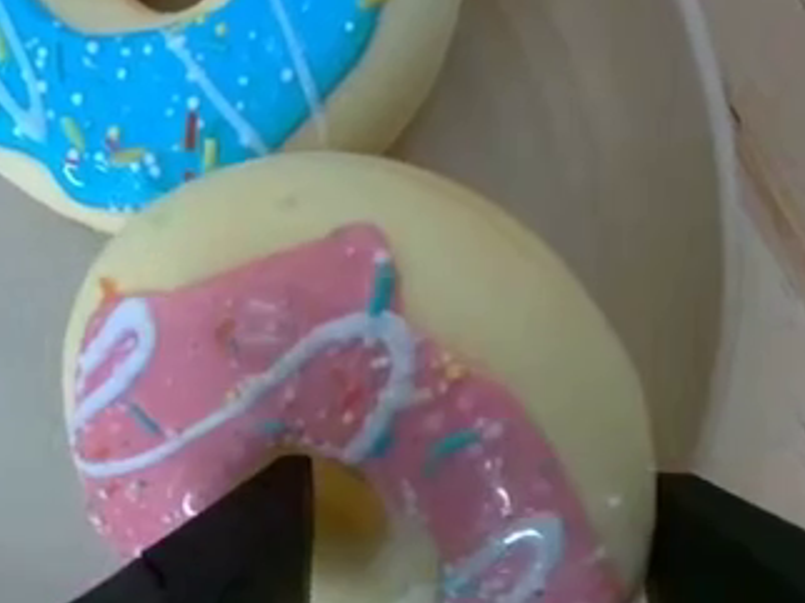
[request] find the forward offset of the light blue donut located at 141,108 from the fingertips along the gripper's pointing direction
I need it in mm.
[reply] 15 mm.
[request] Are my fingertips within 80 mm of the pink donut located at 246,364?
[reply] Yes.
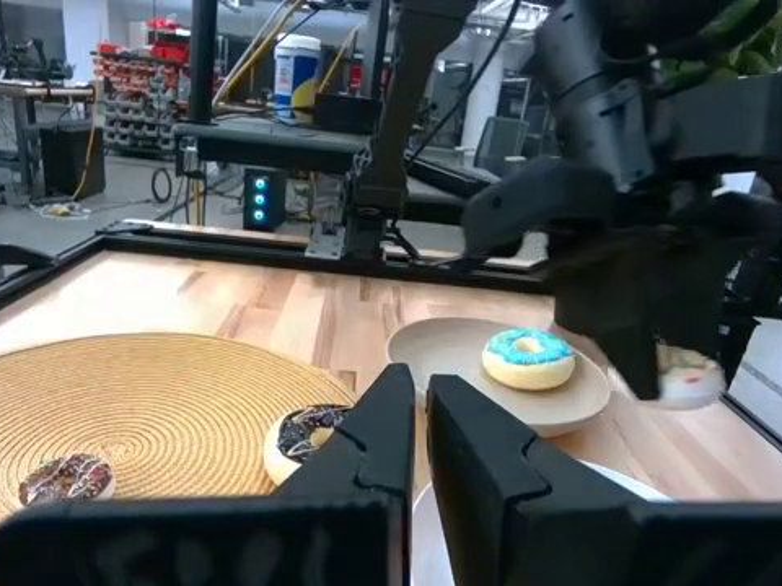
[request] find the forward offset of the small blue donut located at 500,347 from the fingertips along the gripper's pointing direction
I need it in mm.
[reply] 371 mm.
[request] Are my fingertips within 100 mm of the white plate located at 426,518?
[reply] No.
